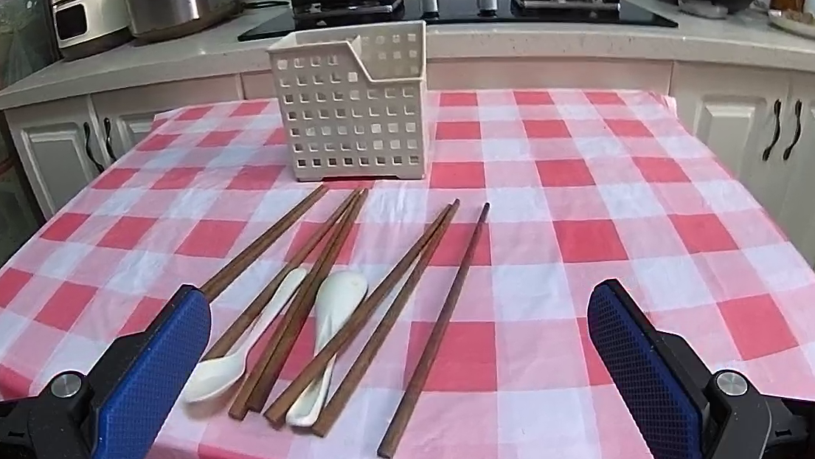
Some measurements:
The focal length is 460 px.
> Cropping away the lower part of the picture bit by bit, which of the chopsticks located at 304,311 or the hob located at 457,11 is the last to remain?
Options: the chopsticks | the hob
the hob
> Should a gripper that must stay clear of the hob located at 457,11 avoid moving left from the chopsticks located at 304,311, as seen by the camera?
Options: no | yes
no
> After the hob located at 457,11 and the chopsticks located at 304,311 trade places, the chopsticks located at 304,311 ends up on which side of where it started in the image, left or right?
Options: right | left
right
